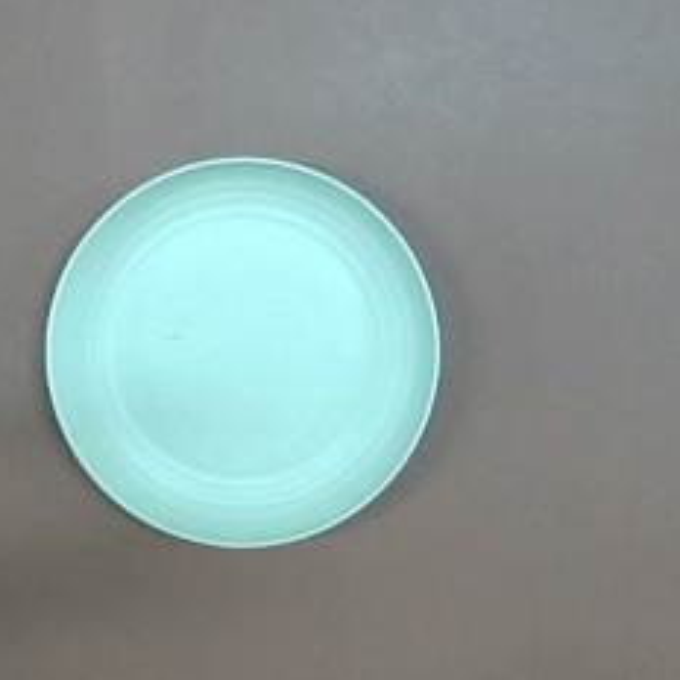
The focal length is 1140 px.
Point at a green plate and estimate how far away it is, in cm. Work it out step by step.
Pixel: (244, 353)
Endpoints: (45, 353), (441, 353)
Apparent size = 441 - 45 = 396 px
Actual size: about 22.8 cm
Distance = focal length * actual size / apparent size = 1140 * 22.8 / 396 = 65.6 cm
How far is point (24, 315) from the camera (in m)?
0.667
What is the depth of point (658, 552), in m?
0.691
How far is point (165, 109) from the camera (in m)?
0.651
